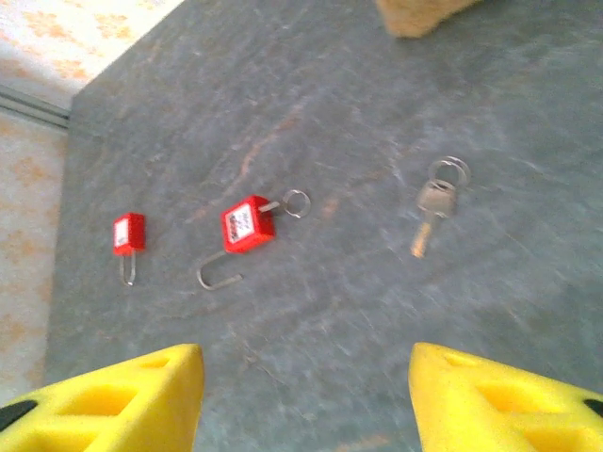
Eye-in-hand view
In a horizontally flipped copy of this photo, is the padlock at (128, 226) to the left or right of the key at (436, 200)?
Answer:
right
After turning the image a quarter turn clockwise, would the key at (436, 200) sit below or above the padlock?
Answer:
below
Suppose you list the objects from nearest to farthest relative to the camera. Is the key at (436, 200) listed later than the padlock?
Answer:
no
